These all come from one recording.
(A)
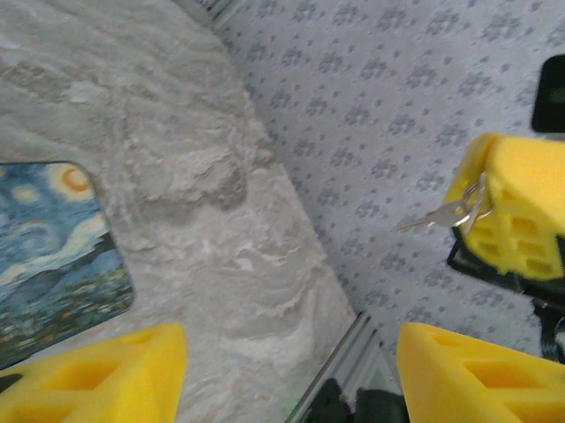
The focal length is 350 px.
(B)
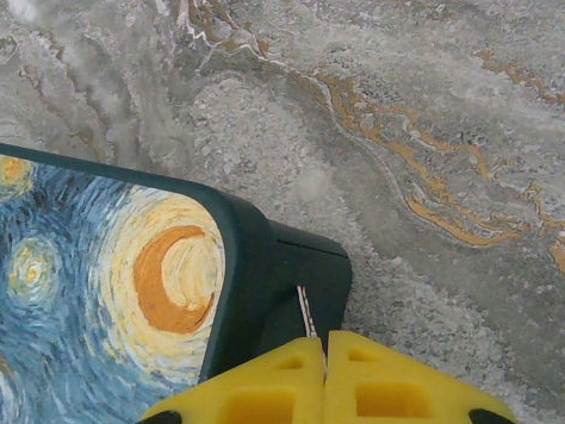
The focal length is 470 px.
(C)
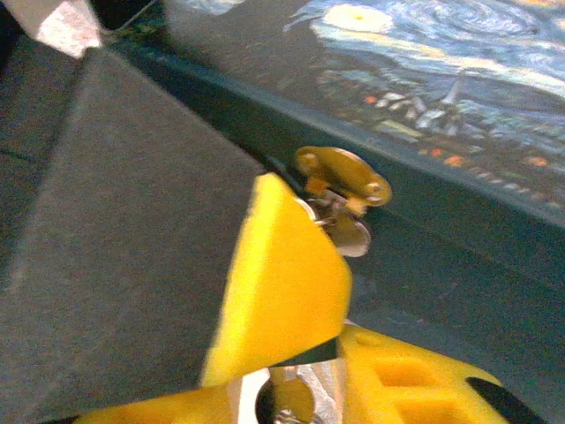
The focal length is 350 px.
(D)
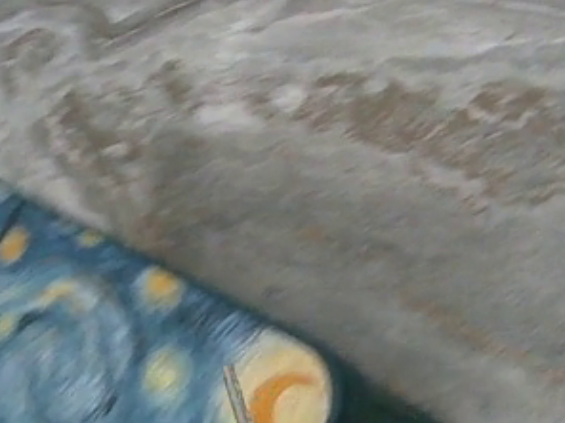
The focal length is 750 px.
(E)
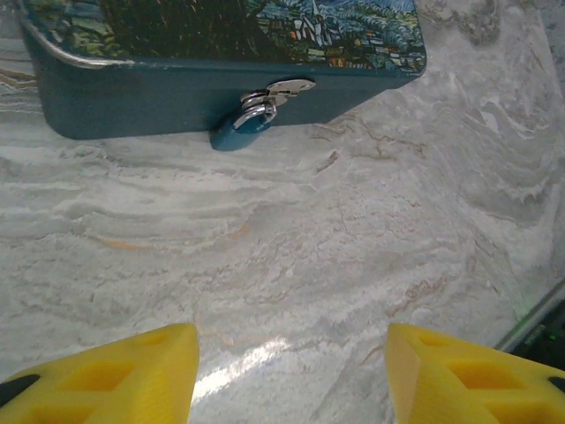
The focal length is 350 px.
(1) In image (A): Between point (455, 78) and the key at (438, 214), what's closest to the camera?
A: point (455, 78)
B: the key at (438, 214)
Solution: B
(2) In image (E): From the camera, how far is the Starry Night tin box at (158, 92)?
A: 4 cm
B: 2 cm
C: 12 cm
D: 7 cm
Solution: C
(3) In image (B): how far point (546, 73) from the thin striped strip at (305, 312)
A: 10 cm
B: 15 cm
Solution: A
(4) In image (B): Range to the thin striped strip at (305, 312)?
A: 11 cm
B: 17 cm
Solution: A
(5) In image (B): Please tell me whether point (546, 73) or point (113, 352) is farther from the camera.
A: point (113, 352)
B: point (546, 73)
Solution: B
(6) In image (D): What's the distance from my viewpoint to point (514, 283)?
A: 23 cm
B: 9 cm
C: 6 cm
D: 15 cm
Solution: A
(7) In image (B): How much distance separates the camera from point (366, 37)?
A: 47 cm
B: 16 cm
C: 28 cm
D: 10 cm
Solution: B
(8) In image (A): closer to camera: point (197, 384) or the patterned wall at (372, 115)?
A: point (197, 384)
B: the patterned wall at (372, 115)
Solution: A
